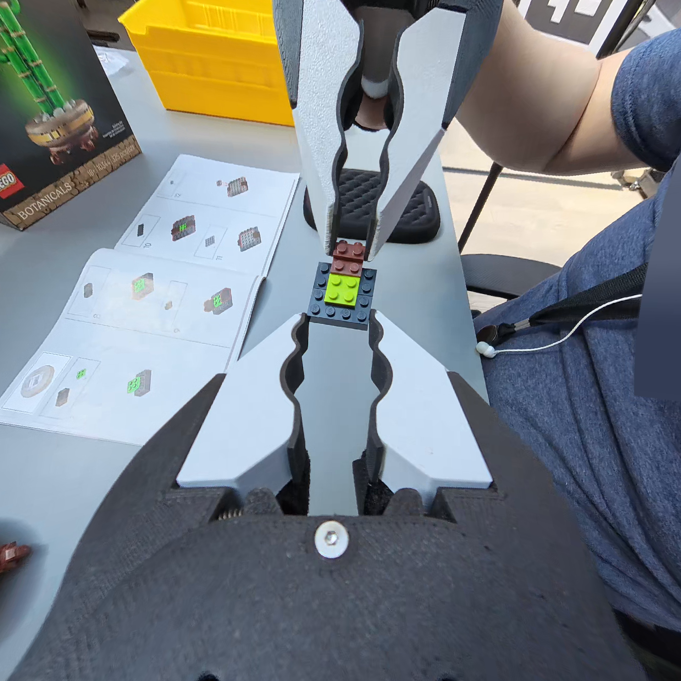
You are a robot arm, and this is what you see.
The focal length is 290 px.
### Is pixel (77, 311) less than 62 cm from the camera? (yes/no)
Yes

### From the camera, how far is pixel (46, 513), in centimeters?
20.6 cm

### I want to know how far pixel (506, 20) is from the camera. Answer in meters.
0.200 m

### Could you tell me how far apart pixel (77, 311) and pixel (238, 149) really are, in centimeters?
32.6 cm

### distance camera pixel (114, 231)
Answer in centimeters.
33.7 cm

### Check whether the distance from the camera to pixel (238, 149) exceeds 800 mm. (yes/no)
No

